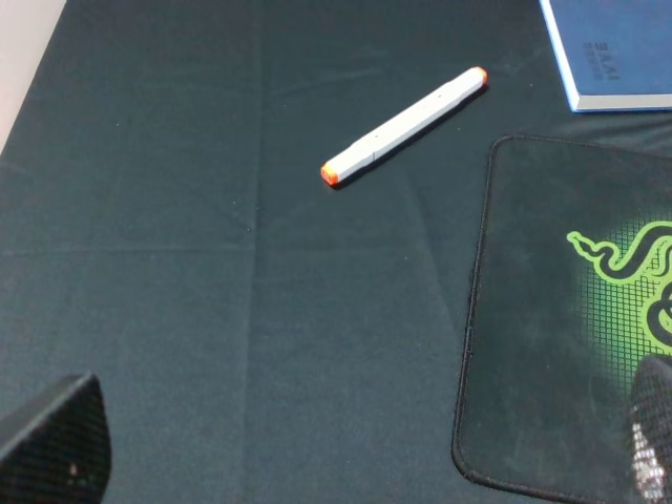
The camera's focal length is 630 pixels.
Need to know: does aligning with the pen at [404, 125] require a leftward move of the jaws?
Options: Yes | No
No
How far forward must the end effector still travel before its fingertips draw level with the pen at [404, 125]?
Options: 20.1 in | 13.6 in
13.6 in
